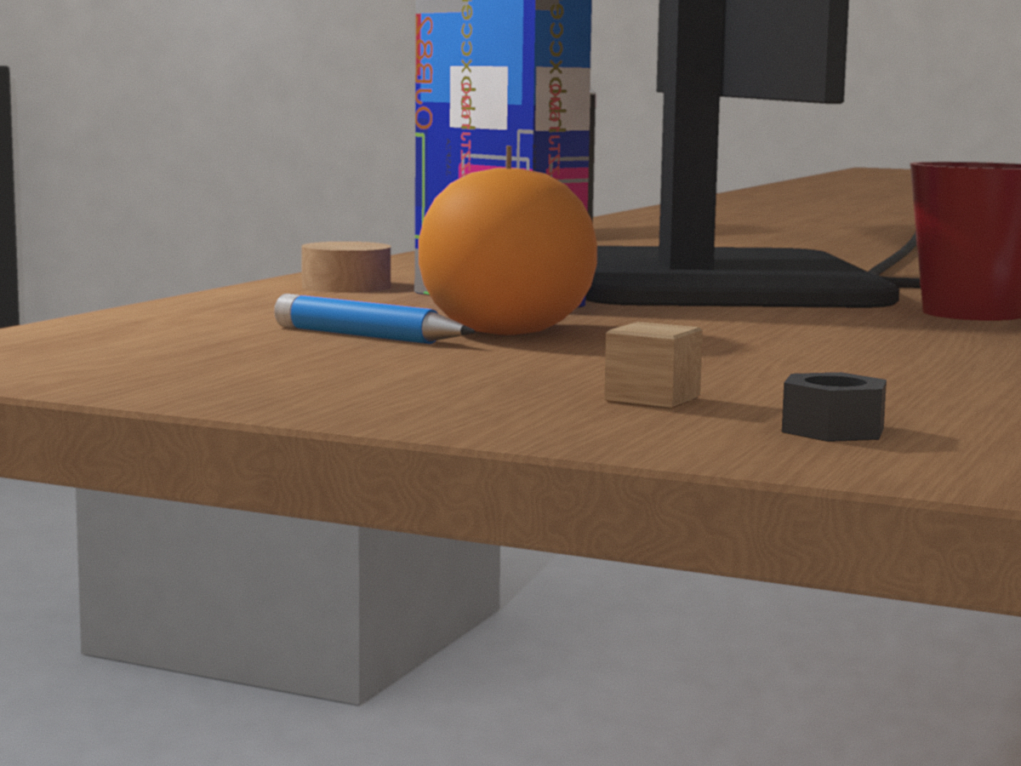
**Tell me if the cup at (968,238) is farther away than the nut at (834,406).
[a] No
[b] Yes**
b

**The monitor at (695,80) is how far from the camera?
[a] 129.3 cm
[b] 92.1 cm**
b

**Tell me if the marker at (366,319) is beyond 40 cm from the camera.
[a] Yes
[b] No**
a

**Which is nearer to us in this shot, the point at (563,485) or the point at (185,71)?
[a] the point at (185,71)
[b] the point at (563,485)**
b

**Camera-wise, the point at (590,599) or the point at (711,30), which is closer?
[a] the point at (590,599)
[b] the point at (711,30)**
b

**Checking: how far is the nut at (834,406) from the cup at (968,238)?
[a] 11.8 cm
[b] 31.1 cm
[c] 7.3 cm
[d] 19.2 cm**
b

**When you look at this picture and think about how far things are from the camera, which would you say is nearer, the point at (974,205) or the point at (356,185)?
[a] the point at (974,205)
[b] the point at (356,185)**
a

